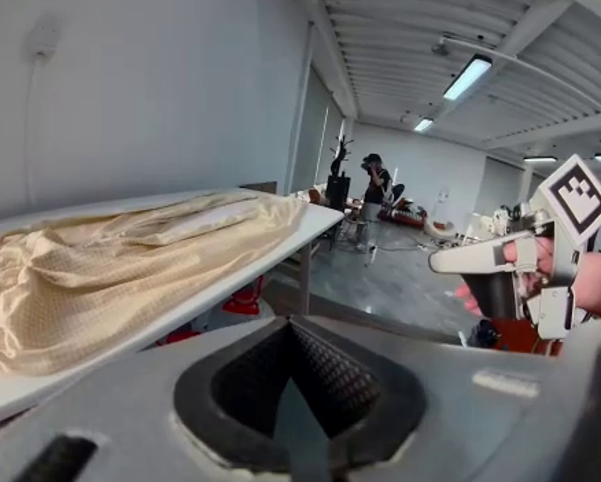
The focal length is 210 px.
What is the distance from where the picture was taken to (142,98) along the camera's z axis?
1.748 feet

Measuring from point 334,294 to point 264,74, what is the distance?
79.76 inches

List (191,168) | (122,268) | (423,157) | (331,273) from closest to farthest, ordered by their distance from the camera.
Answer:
(122,268) → (191,168) → (331,273) → (423,157)

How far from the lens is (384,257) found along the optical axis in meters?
3.234

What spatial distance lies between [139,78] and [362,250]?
10.881 feet

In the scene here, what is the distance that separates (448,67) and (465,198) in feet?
11.546

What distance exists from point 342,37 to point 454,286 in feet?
12.077

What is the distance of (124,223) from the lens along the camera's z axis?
39.1 cm

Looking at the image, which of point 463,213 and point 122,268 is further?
point 463,213

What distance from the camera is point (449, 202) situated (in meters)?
4.513

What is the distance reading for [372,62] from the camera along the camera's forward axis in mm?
2283

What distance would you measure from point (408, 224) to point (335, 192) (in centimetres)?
259.3

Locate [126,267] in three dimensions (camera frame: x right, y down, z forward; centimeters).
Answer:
(-23.2, 4.1, 22.7)

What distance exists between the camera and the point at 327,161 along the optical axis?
4111 mm

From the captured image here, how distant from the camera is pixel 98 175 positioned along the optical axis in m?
0.494

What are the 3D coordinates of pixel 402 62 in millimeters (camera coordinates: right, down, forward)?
(1442, -2339, 2065)

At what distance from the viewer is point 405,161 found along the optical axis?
14.953 ft

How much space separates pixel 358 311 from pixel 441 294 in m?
1.371

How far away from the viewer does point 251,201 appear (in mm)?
771

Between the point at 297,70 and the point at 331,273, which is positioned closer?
the point at 297,70

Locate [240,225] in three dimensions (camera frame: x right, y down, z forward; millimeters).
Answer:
(-150, -37, 508)

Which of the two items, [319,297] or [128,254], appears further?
[319,297]

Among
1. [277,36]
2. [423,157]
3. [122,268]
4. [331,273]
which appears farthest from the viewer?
[423,157]
